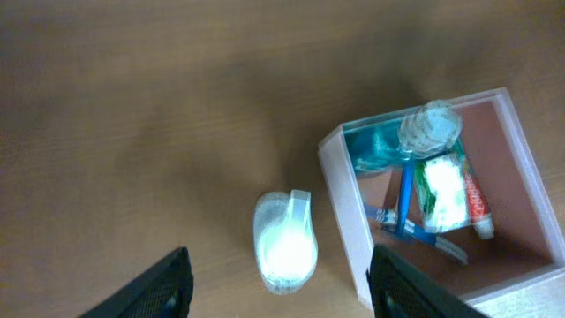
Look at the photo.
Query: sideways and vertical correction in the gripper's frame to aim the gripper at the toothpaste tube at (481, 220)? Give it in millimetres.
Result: 247 to the right; 151 down
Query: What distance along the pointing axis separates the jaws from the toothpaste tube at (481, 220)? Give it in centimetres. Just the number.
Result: 21.4
